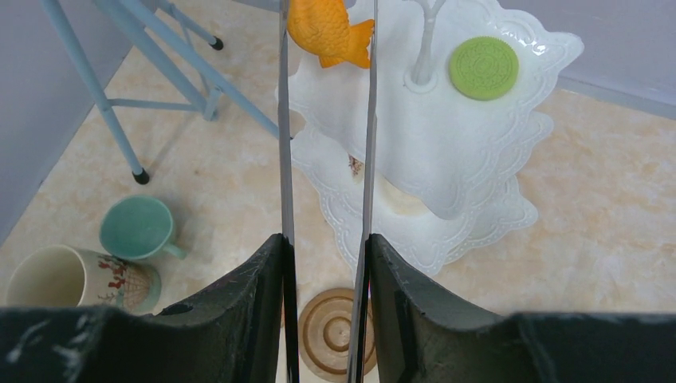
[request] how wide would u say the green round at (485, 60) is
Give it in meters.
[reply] 0.043 meters.
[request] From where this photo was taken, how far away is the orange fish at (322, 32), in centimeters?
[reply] 19.5 centimeters.
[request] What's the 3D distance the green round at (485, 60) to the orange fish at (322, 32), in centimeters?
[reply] 10.8 centimeters.
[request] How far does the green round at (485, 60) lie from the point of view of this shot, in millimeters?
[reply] 222 millimeters.
